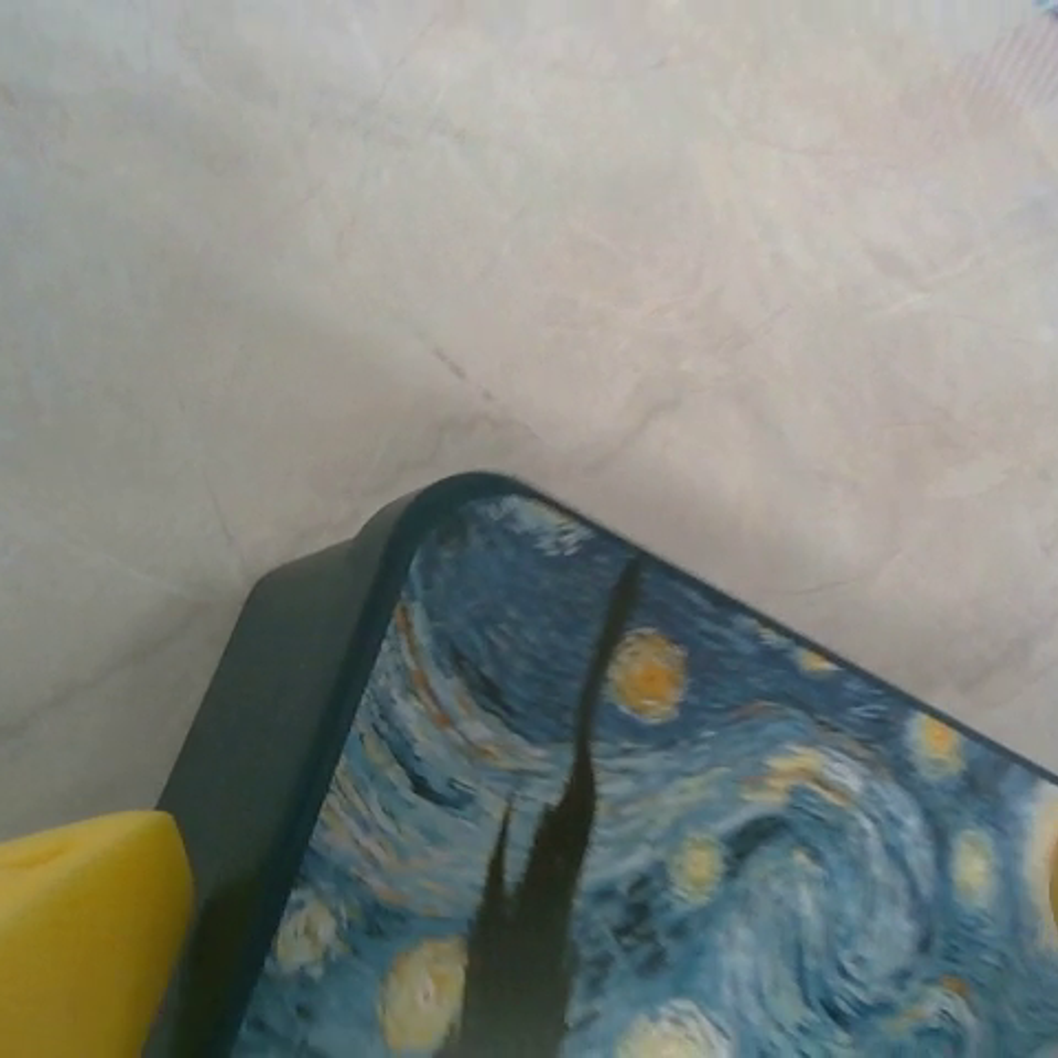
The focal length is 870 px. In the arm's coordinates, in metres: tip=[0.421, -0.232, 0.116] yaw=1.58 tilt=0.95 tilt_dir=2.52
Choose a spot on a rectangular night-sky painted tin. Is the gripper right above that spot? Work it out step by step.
Rectangular night-sky painted tin: pixel (618, 821)
Going straight down, the gripper lands at: (537, 849)
Gap right in the image ≈ 0.013 m
Gap up in the image ≈ 0.002 m
Image right, in the arm's axes = (cos(yaw), sin(yaw)) = (cos(1.58), sin(1.58)) = (-0.009, 1.000)
Image up, in the arm's axes = (-sin(yaw), cos(yaw)) = (-1.000, -0.009)
Move = gap right × image right + gap up × image up = 0.013 × (-0.009, 1.000) + 0.002 × (-1.000, -0.009) = (-0.002, 0.013) m
Goal = tip + move = (0.421, -0.232) + (-0.002, 0.013) = (0.419, -0.219) m
Distance to move = √((-0.002)² + 0.013²) = 0.013 m
Lined up (within 0.02 m)? 0.013 < 0.02, so yes
